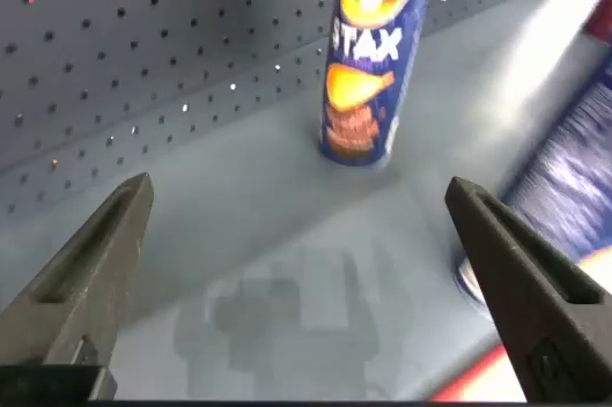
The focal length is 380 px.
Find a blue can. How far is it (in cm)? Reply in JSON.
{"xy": [378, 15], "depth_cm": 22.3}
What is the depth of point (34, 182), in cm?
34.0
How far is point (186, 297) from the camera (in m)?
0.28
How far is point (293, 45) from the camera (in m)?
0.39
